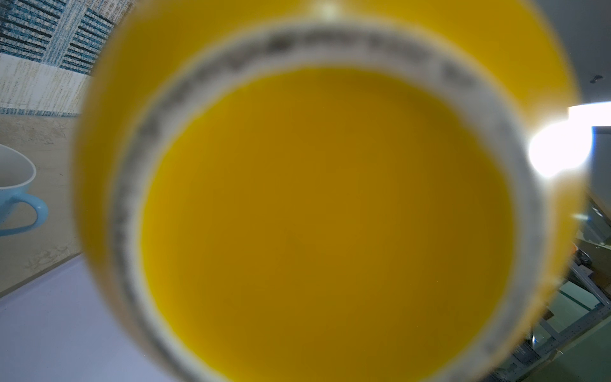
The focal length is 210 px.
Not the pixel distance, the real one: how far is the point at (47, 351) from the point at (61, 194)? I need it in m. Return JSON.
=> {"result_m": 0.258}
Based on this photo, what's the distance between the point at (94, 355) and the point at (73, 59)? I need it in m. Return JSON.
=> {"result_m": 0.587}
Tell me the distance from the viewpoint to the point at (61, 194). I need it in m. Return JSON.
=> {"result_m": 0.391}
Roughly how far is the point at (63, 218) from the point at (41, 85) in the actual scene? I need it in m. Return JSON.
=> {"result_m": 0.331}
Am I right that the point at (47, 351) is closer to the camera than the point at (73, 59), or not? Return JSON.
=> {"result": true}
camera to the point at (63, 218) distance pls
I need it in m. Return JSON.
=> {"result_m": 0.366}
